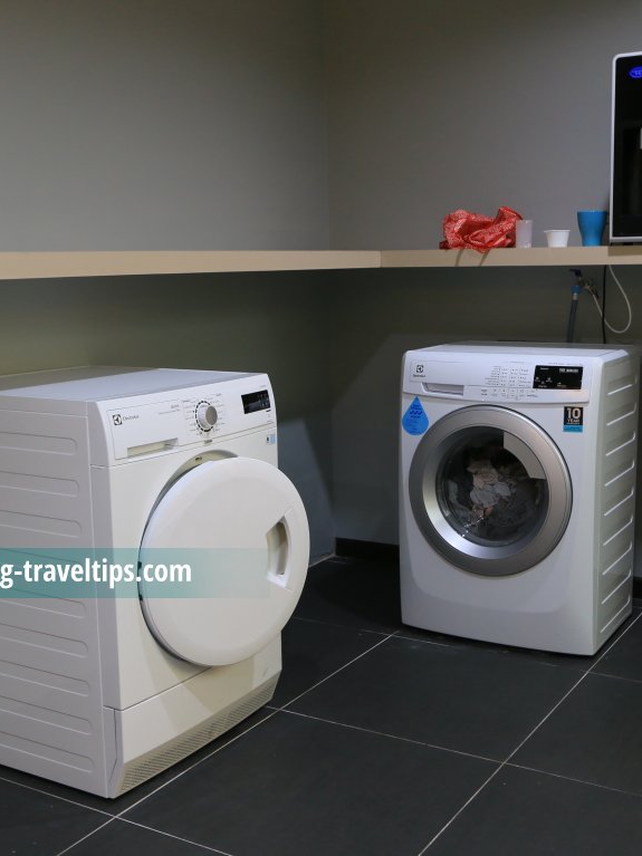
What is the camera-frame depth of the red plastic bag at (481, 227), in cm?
306.4
